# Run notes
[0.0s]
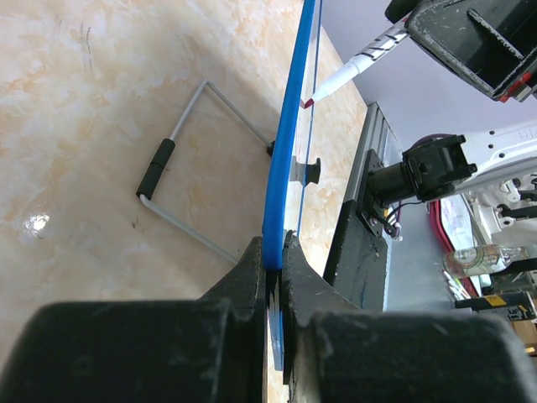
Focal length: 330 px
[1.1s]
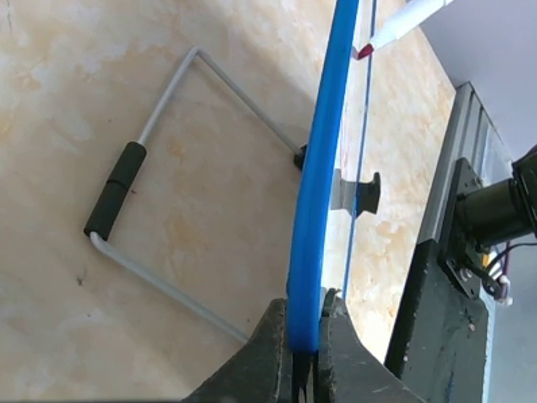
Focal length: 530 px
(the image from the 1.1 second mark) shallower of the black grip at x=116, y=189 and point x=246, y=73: The black grip at x=116, y=189.
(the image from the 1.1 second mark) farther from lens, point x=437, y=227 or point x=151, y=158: Point x=437, y=227.
